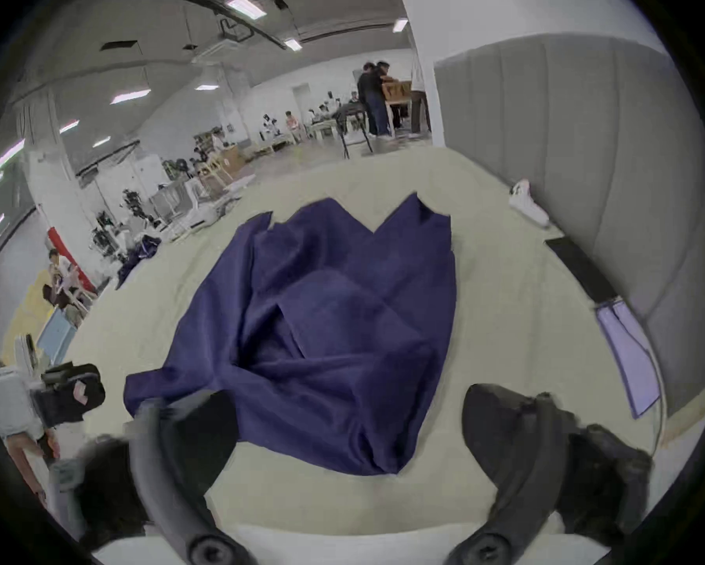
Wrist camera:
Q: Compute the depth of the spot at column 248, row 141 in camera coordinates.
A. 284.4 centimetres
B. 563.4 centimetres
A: B
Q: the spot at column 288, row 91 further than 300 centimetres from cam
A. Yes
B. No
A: A
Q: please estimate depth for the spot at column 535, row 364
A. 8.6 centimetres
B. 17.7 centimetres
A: B
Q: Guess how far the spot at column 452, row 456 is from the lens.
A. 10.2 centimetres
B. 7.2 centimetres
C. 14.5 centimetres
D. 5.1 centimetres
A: C
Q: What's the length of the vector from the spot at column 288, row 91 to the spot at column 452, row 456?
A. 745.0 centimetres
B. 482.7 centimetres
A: A
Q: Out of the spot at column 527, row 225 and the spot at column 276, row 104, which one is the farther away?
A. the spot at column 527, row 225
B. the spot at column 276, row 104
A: B
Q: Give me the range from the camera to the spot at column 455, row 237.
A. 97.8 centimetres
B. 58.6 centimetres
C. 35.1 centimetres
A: C
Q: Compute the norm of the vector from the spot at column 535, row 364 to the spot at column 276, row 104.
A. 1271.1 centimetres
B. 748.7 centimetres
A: B
